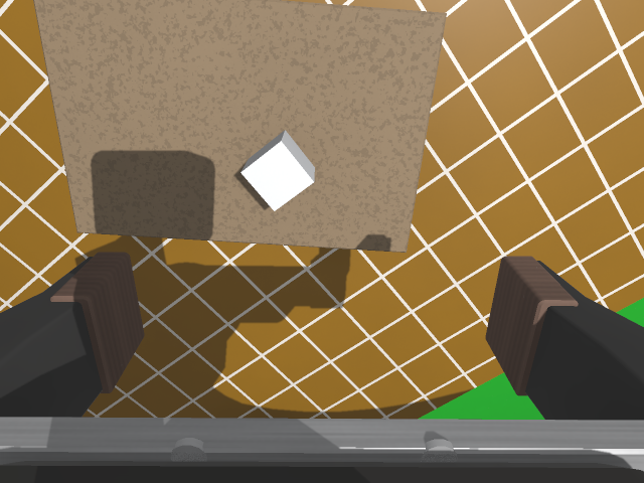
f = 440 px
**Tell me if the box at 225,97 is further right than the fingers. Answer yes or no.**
no

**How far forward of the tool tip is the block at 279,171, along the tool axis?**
about 6.4 cm

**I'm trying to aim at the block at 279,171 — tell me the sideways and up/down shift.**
1.4 cm left and 1.6 cm up

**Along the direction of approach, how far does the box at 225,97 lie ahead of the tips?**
about 8.4 cm

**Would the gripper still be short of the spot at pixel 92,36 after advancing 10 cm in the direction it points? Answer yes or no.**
no

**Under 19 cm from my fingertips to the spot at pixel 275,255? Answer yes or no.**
yes

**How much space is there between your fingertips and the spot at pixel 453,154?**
about 15.3 cm

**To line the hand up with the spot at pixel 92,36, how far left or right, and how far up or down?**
8.4 cm left and 6.2 cm up

